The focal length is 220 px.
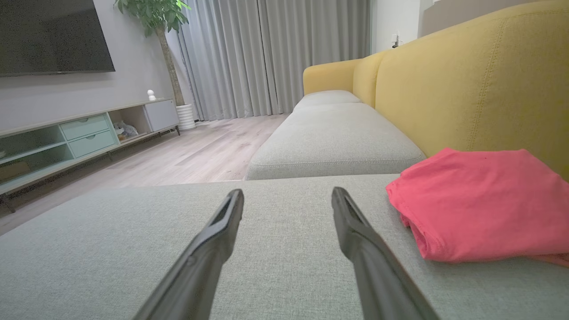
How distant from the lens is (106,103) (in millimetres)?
2258

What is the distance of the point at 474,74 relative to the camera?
46.8 cm

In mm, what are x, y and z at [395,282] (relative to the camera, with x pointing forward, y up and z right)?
(63, -30, 32)

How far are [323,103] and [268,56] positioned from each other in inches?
87.28

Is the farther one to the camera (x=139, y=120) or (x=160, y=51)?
(x=160, y=51)

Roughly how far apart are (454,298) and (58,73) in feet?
9.135

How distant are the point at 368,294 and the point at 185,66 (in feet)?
14.259

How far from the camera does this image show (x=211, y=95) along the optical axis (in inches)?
147.46

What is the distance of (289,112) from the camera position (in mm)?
3644

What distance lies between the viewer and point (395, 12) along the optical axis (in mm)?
1853

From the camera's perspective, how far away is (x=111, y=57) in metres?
2.325

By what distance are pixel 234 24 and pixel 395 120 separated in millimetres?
3299

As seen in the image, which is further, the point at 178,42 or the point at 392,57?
the point at 178,42

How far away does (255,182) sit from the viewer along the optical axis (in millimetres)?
474

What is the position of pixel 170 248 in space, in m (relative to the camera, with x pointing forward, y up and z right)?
(0.286, -0.093, -0.150)

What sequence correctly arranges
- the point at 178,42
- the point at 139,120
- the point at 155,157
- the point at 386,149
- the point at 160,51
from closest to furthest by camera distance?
the point at 386,149, the point at 155,157, the point at 139,120, the point at 160,51, the point at 178,42

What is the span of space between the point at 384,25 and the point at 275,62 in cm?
164.3

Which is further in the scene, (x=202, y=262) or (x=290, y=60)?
(x=290, y=60)

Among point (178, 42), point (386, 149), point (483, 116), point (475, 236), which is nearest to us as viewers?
point (475, 236)

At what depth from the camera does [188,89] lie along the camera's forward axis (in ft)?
12.085

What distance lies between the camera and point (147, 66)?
282.3 cm

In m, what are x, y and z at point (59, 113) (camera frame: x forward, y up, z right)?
(1.807, 0.554, -1.945)

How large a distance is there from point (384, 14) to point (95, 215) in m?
2.890
